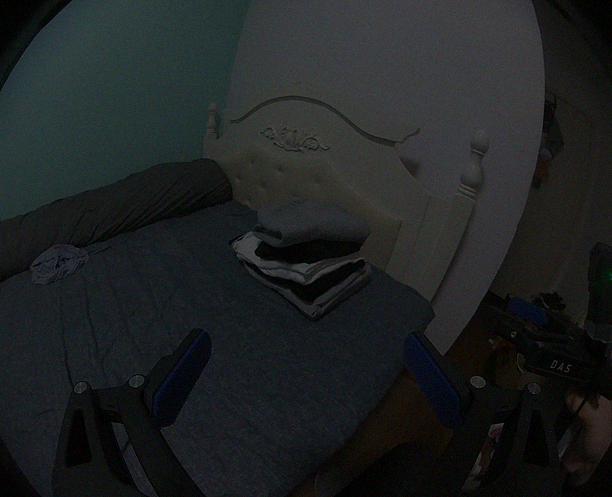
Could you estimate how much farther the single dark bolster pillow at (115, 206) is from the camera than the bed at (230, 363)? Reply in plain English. Close to 302 millimetres.
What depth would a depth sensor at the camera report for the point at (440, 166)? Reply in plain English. It's 651 millimetres away.
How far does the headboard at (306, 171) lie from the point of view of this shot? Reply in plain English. I'd estimate 875 millimetres.
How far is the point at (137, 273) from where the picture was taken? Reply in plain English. Roughly 643 millimetres.
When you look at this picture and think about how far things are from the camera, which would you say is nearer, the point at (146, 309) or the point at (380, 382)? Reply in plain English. It's the point at (380, 382).
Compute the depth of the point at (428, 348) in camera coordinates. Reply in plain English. Its depth is about 94 millimetres.
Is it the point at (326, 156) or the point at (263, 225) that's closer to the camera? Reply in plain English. The point at (263, 225) is in front.
